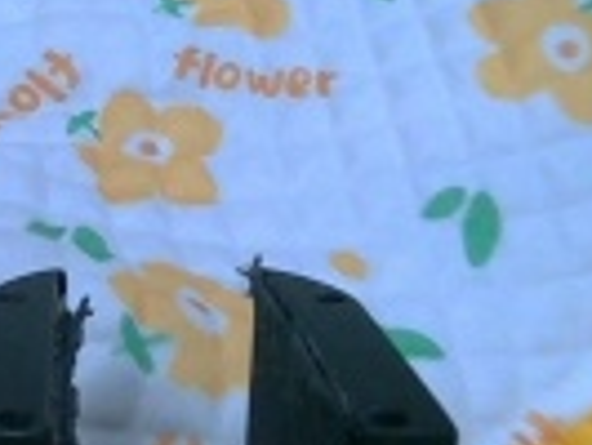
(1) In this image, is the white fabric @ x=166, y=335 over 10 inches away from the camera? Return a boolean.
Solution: false
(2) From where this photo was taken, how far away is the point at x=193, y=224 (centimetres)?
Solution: 16.6 centimetres
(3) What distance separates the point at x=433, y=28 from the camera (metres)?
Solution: 0.197 metres
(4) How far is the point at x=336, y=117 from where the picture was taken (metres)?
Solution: 0.185 metres
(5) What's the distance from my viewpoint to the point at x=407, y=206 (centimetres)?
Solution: 17.7 centimetres
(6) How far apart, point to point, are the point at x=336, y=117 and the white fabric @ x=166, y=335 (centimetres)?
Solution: 7.6 centimetres
